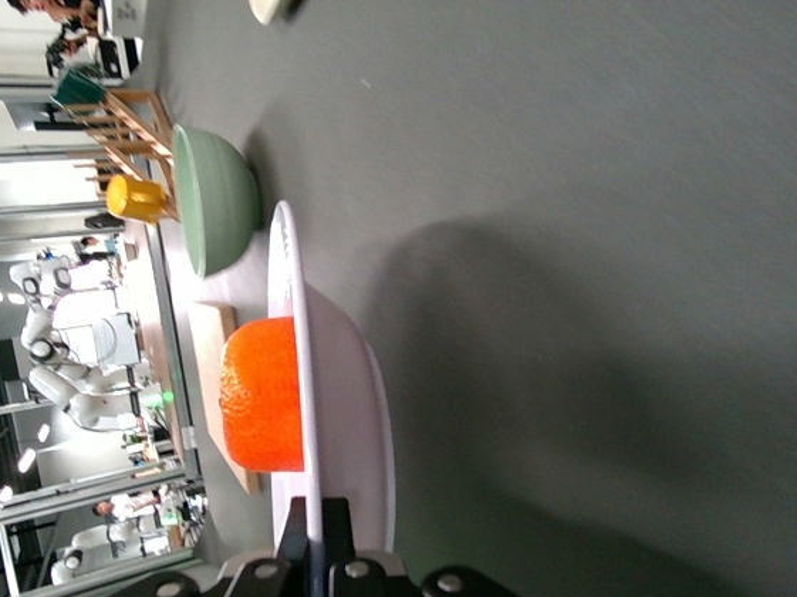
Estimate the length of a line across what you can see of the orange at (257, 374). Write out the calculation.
True size ≈ 5.7 cm
Edges: (254, 322), (265, 471)
Size in pixels = sqrt((265 - 254)^2 + (471 - 322)^2) = 149 px
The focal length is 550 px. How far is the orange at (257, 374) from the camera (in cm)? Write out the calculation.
Depth = focal length * true size / size in pixels = 550 * 5.7 / 149 = 21.0 cm
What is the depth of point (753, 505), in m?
0.126
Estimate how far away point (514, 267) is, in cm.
18.9
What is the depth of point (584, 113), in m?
0.152
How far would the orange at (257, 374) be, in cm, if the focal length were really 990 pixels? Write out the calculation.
Depth = focal length * true size / size in pixels = 990 * 5.7 / 149 = 37.9 cm
